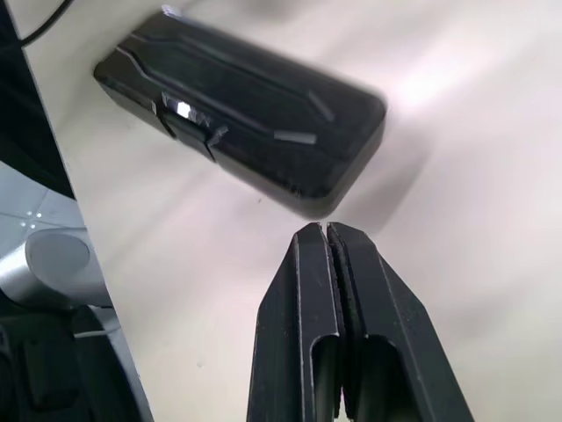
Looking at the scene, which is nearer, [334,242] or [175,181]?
[334,242]

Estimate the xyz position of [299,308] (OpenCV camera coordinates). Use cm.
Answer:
(0.4, 1.7, 6.2)

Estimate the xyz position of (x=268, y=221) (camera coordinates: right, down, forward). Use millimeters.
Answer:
(-5, 6, 191)

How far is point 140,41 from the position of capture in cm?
24.1

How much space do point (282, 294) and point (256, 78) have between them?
167 millimetres

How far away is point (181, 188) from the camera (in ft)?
0.69

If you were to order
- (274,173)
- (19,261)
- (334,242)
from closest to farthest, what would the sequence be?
1. (334,242)
2. (274,173)
3. (19,261)

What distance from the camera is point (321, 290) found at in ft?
0.21

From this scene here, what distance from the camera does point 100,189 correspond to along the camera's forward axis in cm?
22.6

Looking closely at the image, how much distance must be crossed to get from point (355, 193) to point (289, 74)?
79 millimetres

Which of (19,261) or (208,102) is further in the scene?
(19,261)

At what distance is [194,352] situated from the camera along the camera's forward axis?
0.17 metres

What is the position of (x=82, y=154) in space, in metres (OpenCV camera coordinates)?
(-0.136, -0.040, 0.240)

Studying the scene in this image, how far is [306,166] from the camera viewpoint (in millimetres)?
176

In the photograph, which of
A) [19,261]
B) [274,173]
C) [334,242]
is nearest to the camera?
[334,242]

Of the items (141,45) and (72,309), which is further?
(72,309)

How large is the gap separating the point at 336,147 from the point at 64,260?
343mm

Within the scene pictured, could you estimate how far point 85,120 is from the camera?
0.25 meters

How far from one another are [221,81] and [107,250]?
0.12 m

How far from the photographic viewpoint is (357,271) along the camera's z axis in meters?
0.07

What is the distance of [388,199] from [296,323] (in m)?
0.14

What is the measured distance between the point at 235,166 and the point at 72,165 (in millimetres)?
127

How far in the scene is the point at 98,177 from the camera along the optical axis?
9.05 inches
